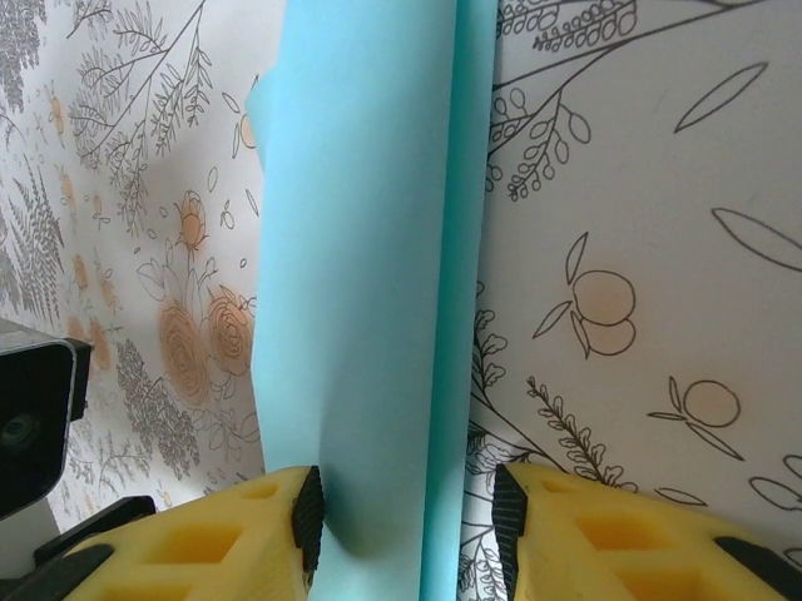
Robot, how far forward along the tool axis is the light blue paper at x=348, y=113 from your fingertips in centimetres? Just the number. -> 1.5
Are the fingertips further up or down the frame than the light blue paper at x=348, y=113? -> down
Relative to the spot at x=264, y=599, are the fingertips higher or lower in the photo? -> higher
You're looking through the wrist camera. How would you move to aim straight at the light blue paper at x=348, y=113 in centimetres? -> 1.0 to the left / 6.6 up
